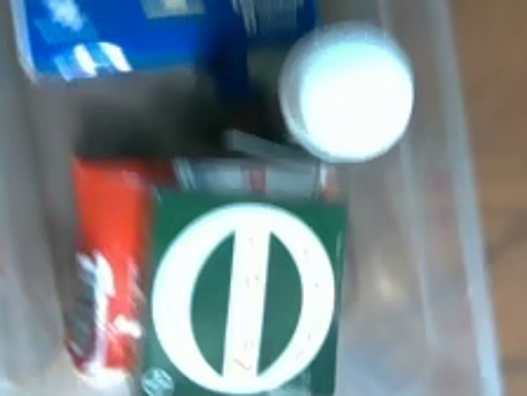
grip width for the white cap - 0.03 m
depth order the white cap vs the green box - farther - The green box
